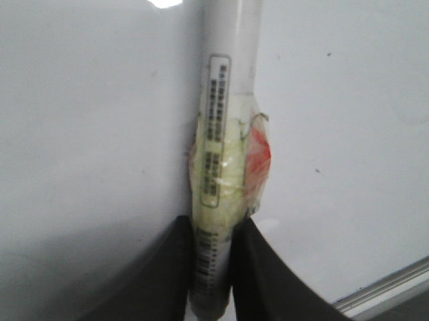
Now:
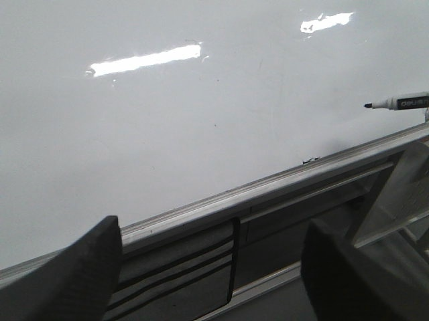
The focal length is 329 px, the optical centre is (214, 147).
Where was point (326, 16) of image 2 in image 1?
out of view
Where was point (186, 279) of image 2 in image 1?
out of view
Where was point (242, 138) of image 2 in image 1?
[384, 181]
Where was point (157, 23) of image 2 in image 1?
out of view
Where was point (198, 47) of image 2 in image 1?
out of view
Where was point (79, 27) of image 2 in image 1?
out of view
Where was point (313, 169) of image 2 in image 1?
out of view
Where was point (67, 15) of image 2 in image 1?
out of view
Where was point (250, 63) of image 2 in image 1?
out of view
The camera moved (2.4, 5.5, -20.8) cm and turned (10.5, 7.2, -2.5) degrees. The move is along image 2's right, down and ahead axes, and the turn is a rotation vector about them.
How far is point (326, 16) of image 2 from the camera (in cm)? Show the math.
In image 1: out of view, so can't triangulate
Depth by eye ≈ 36.5 cm
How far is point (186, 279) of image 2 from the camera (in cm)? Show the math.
In image 1: out of view, so can't triangulate
Depth by eye ≈ 50.0 cm
